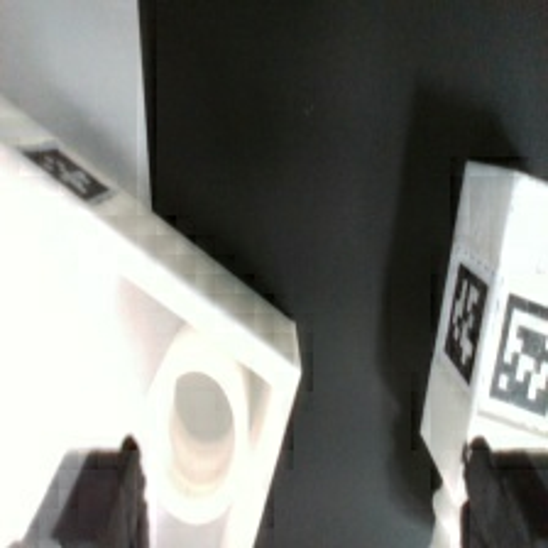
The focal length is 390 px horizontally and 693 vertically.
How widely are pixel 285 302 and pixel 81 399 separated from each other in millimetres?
82

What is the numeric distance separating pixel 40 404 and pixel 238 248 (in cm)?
8.4

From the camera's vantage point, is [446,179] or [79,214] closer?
[79,214]

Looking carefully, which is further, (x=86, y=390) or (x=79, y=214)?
(x=86, y=390)

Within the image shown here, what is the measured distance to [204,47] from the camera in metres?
0.140

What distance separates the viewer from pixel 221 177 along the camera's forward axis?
5.71 inches

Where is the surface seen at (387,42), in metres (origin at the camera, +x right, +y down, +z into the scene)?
(0.040, -0.047, 0.142)

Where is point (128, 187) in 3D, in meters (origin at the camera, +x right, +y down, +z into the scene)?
(-0.056, -0.017, 0.144)

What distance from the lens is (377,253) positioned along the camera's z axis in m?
0.151

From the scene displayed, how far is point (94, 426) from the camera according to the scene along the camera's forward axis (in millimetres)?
152

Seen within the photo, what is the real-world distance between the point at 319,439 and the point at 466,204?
0.076m

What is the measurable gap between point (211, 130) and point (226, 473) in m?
0.070

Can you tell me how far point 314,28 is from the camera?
14.1 centimetres

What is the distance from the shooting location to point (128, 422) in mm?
153

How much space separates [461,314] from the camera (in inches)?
5.50

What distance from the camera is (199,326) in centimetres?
12.2

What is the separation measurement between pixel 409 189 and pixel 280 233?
51 mm

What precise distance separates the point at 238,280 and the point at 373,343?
0.182ft

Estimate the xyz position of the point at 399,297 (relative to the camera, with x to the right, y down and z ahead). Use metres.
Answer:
(0.048, 0.006, 0.153)

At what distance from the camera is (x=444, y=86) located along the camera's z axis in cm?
14.5

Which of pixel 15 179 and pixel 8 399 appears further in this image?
pixel 8 399
